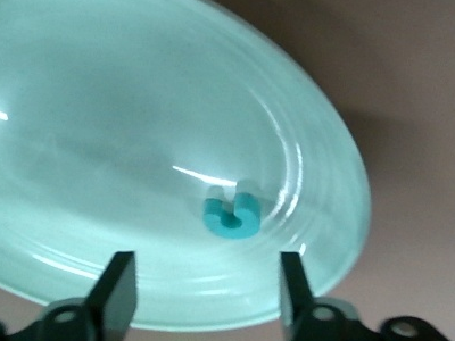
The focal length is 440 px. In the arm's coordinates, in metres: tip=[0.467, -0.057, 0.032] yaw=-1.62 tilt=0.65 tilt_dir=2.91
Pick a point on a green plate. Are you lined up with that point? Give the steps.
Green plate: at (38, 114)
Where the gripper would land, going straight down: (220, 198)
Offset right in the image ~ -0.072 m
Offset up in the image ~ 0.039 m
Image right, in the arm's axes = (cos(yaw), sin(yaw)) = (cos(-1.62), sin(-1.62)) = (-0.049, -0.999)
Image up, in the arm's axes = (-sin(yaw), cos(yaw)) = (0.999, -0.049)
Move = offset right * image right + offset up * image up = -0.072 * (-0.049, -0.999) + 0.039 * (0.999, -0.049) = (0.042, 0.070) m
New position = tip + move = (0.467, -0.057) + (0.042, 0.070) = (0.509, 0.013) m
Length of the move = sqrt(0.042**2 + 0.070**2) = 0.082 m
Lined up (within 0.02 m)? 0.082 >= 0.02, so no
